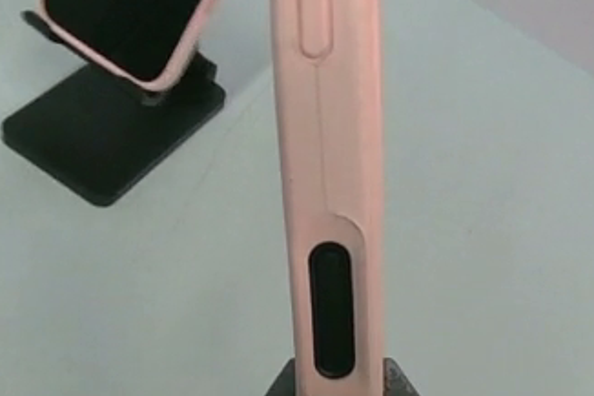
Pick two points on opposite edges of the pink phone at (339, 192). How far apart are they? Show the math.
True span ≈ 1.2 cm
Edges: (284, 194), (383, 192)
Span in the image = √((383 − 284)² + (194 − 192)²) = 99 px
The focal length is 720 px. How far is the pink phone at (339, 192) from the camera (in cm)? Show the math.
Depth = focal length × true span ÷ span in the image = 720 × 1.2 ÷ 99 = 8.7 cm
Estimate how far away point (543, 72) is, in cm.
57.0
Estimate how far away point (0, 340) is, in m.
0.313
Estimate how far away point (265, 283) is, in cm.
37.5
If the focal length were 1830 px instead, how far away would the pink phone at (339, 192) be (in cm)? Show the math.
Depth = focal length × true span ÷ span in the image = 1830 × 1.2 ÷ 99 = 22.2 cm
